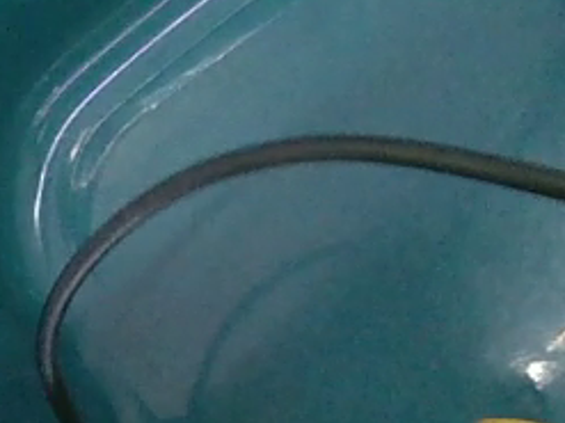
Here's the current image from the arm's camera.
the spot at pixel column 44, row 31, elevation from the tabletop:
1.1 inches
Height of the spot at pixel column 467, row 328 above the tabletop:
0.0 inches
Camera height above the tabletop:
7.4 inches
